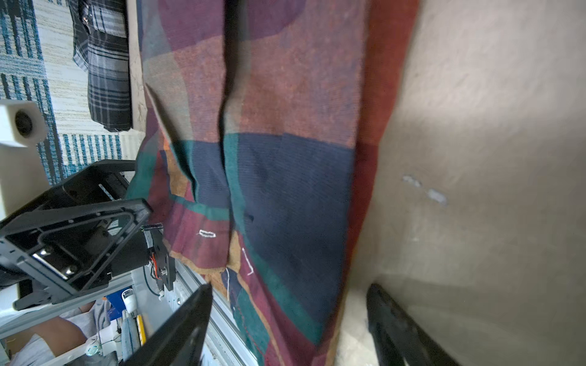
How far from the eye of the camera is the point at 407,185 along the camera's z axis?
81 millimetres

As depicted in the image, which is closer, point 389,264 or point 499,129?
point 499,129

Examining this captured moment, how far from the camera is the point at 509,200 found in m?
0.063

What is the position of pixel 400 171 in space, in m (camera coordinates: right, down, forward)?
(0.044, -0.003, 0.082)

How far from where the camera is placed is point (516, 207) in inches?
2.44

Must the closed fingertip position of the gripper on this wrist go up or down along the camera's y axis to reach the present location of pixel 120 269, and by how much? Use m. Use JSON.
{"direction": "down", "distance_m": 0.079}

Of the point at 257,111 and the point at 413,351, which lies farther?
the point at 257,111

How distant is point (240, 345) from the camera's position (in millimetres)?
201

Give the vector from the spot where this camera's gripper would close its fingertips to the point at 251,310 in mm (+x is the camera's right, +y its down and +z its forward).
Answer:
(-24, 29, 40)

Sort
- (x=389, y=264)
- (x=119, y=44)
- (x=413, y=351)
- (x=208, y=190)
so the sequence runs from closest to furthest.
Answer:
(x=413, y=351)
(x=389, y=264)
(x=208, y=190)
(x=119, y=44)

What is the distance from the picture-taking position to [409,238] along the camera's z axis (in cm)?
8.4

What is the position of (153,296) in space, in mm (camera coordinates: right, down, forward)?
(-294, 234, 444)

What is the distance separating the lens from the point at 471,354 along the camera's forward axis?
7.5cm

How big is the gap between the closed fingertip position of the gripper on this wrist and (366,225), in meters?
0.048

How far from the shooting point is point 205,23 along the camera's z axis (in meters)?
0.109

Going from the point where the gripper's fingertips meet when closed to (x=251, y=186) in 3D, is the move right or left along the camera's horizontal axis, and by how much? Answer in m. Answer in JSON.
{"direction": "left", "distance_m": 0.019}

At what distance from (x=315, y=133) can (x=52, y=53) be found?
26.91 inches

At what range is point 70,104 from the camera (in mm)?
483

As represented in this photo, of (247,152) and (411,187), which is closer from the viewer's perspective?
(411,187)

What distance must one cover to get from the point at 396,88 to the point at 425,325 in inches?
3.53

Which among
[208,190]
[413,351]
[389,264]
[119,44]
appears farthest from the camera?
[119,44]

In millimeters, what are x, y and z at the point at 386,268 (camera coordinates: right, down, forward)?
(43, 37, 92)

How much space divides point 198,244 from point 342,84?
146 millimetres

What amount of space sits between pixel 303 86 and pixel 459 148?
60 mm

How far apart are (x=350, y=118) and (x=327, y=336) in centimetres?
9.7

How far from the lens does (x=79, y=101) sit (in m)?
0.493

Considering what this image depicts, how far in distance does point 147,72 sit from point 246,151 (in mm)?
121
